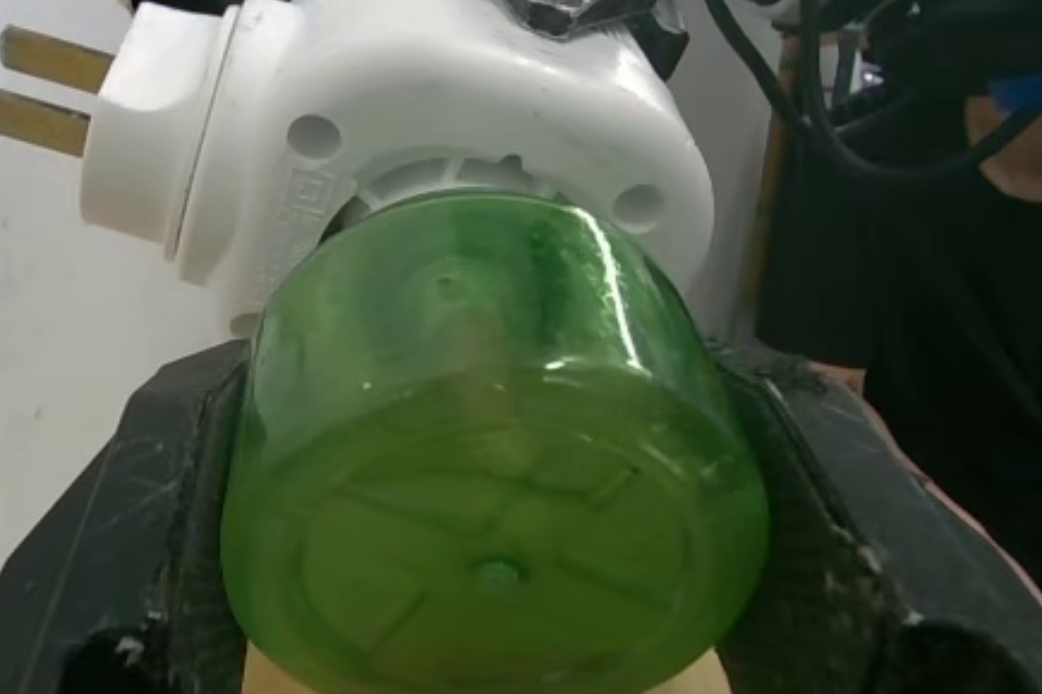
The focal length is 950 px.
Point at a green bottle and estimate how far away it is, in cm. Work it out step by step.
Location: (497, 508)
Edge pixels: (233, 458), (750, 458)
Apparent size = 750 - 233 = 517 px
True size ≈ 3.9 cm
Distance = focal length × true size / apparent size = 950 × 3.9 / 517 = 7.2 cm
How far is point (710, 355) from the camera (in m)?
0.080
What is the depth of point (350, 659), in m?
0.076
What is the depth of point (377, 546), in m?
0.071
